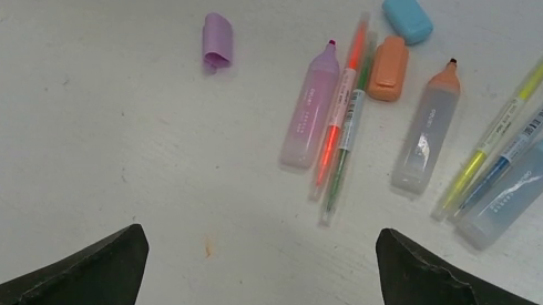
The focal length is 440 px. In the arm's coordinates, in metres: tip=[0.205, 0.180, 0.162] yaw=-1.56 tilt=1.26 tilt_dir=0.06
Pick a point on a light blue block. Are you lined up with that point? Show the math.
Light blue block: pixel (412, 23)
Where the gripper would land, going straight down: (307, 294)
Error right in the picture ≈ 0.084 m
Error up in the picture ≈ 0.188 m
Picture right, in the arm's axes = (cos(yaw), sin(yaw)) = (cos(-1.56), sin(-1.56)) = (0.011, -1.000)
Picture up, in the arm's axes = (-sin(yaw), cos(yaw)) = (1.000, 0.011)
Move = error right * picture right + error up * picture up = 0.084 * (0.011, -1.000) + 0.188 * (1.000, 0.011) = (0.189, -0.082) m
Goal = tip + move = (0.205, 0.180) + (0.189, -0.082) = (0.394, 0.098) m
Distance to move = sqrt(0.189^2 + (-0.082)^2) = 0.206 m
Lined up (within 0.02 m)? 0.206 >= 0.02, so no
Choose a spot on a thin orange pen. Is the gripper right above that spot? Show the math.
Thin orange pen: pixel (346, 87)
Where the gripper would land, going straight down: (307, 294)
Error right in the picture ≈ 0.034 m
Error up in the picture ≈ 0.146 m
Picture right, in the arm's axes = (cos(yaw), sin(yaw)) = (cos(-1.56), sin(-1.56)) = (0.011, -1.000)
Picture up, in the arm's axes = (-sin(yaw), cos(yaw)) = (1.000, 0.011)
Move = error right * picture right + error up * picture up = 0.034 * (0.011, -1.000) + 0.146 * (1.000, 0.011) = (0.146, -0.032) m
Goal = tip + move = (0.205, 0.180) + (0.146, -0.032) = (0.351, 0.148) m
Distance to move = sqrt(0.146^2 + (-0.032)^2) = 0.149 m
Lined up (within 0.02 m)? 0.149 >= 0.02, so no
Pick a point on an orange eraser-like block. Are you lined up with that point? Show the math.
Orange eraser-like block: pixel (385, 83)
Where the gripper would land, going straight down: (307, 294)
Error right in the picture ≈ 0.061 m
Error up in the picture ≈ 0.141 m
Picture right, in the arm's axes = (cos(yaw), sin(yaw)) = (cos(-1.56), sin(-1.56)) = (0.011, -1.000)
Picture up, in the arm's axes = (-sin(yaw), cos(yaw)) = (1.000, 0.011)
Move = error right * picture right + error up * picture up = 0.061 * (0.011, -1.000) + 0.141 * (1.000, 0.011) = (0.142, -0.059) m
Goal = tip + move = (0.205, 0.180) + (0.142, -0.059) = (0.347, 0.121) m
Distance to move = sqrt(0.142^2 + (-0.059)^2) = 0.154 m
Lined up (within 0.02 m)? 0.154 >= 0.02, so no
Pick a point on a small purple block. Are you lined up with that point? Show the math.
Small purple block: pixel (217, 33)
Where the gripper would land, going straight down: (307, 294)
Error right in the picture ≈ -0.064 m
Error up in the picture ≈ 0.198 m
Picture right, in the arm's axes = (cos(yaw), sin(yaw)) = (cos(-1.56), sin(-1.56)) = (0.011, -1.000)
Picture up, in the arm's axes = (-sin(yaw), cos(yaw)) = (1.000, 0.011)
Move = error right * picture right + error up * picture up = -0.064 * (0.011, -1.000) + 0.198 * (1.000, 0.011) = (0.197, 0.066) m
Goal = tip + move = (0.205, 0.180) + (0.197, 0.066) = (0.402, 0.246) m
Distance to move = sqrt(0.197^2 + 0.066^2) = 0.208 m
Lined up (within 0.02 m)? 0.208 >= 0.02, so no
